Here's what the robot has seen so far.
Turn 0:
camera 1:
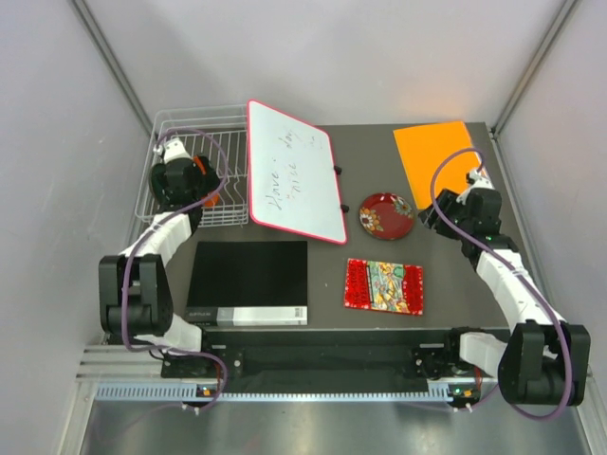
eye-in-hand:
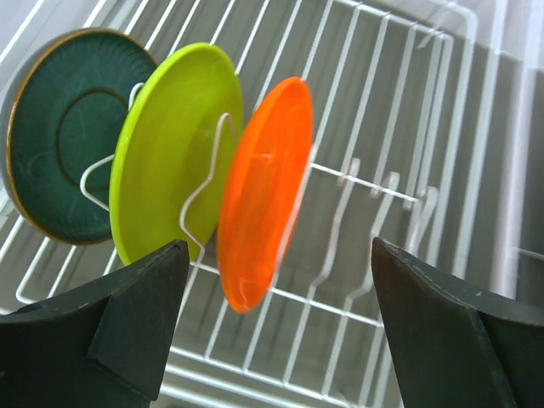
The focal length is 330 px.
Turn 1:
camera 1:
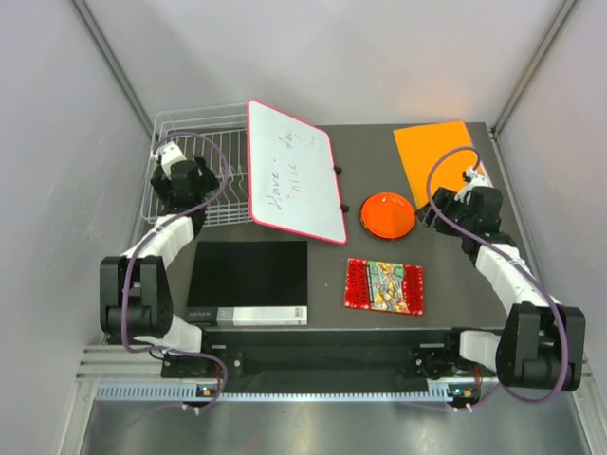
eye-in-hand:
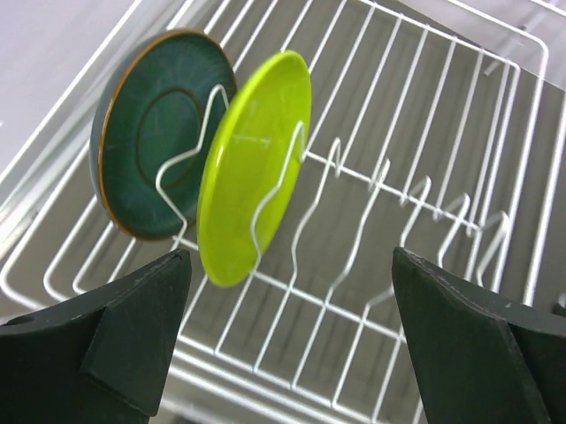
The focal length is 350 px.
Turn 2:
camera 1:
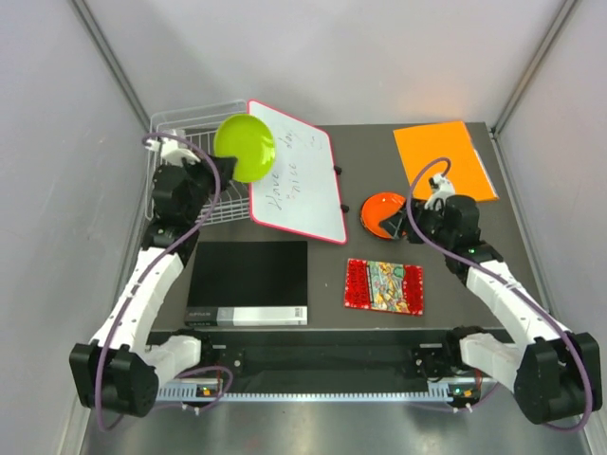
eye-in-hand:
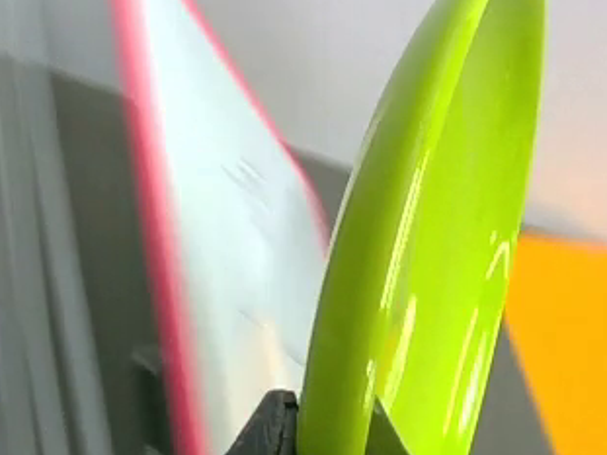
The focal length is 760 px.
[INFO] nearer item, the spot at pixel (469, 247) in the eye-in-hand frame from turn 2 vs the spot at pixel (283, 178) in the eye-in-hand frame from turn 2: spot at pixel (469, 247) in the eye-in-hand frame from turn 2
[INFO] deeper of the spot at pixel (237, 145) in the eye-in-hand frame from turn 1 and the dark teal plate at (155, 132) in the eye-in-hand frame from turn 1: dark teal plate at (155, 132) in the eye-in-hand frame from turn 1
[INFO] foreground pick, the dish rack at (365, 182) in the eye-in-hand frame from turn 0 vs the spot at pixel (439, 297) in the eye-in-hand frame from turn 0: spot at pixel (439, 297) in the eye-in-hand frame from turn 0
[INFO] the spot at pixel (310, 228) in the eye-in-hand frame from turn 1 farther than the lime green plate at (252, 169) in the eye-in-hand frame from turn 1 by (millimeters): 80
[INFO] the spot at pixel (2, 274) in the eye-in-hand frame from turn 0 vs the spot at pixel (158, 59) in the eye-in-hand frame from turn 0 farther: spot at pixel (158, 59) in the eye-in-hand frame from turn 0
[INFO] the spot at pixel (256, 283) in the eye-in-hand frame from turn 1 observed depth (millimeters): 277
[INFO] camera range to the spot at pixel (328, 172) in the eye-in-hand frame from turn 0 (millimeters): 310
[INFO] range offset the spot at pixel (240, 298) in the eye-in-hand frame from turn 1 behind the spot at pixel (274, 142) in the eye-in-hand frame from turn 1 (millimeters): 38
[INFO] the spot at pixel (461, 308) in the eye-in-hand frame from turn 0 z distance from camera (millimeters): 74
